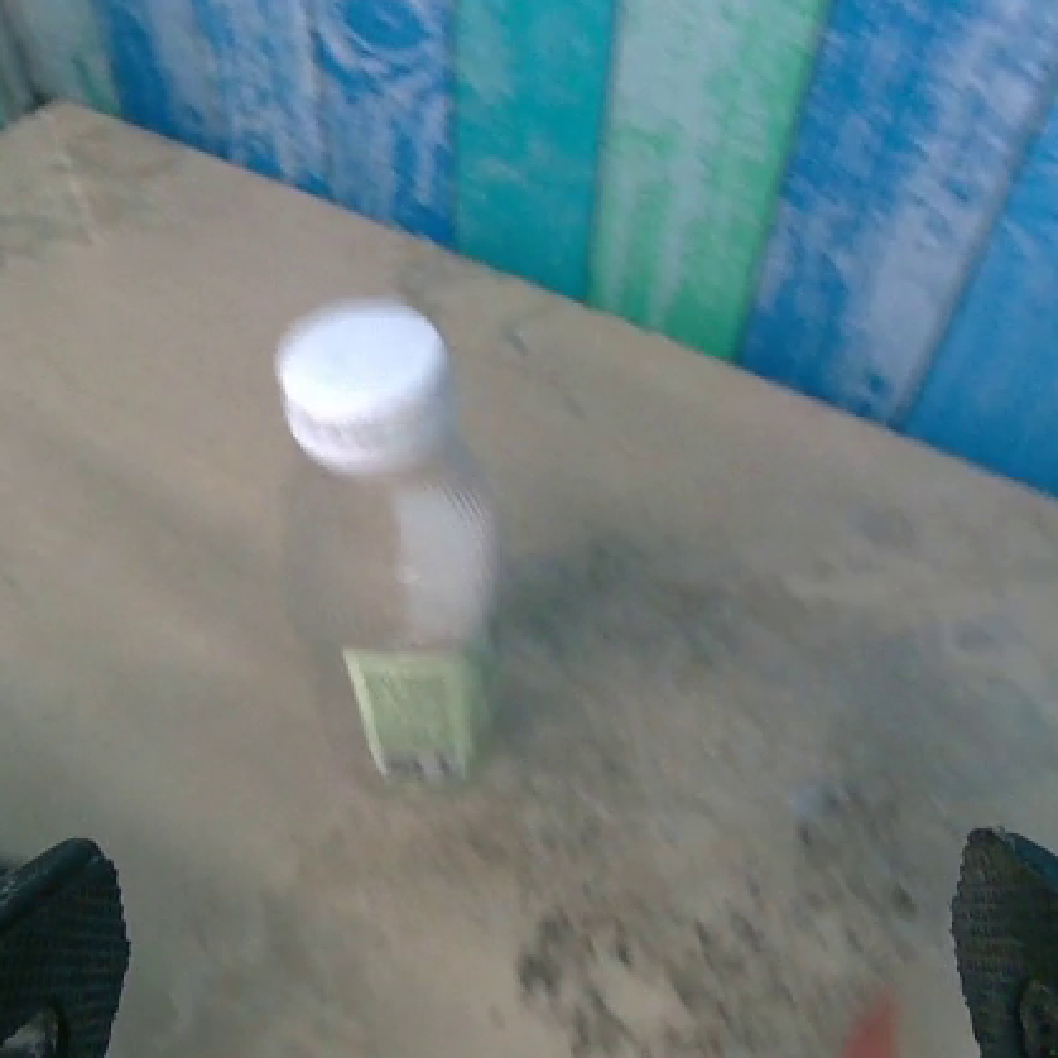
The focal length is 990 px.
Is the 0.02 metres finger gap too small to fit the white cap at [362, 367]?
yes

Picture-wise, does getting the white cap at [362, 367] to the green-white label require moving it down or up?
down

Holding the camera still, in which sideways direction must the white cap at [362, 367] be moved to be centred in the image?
right

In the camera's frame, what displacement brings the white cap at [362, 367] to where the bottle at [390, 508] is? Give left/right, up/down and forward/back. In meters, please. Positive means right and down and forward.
(0.003, 0.032, 0.024)

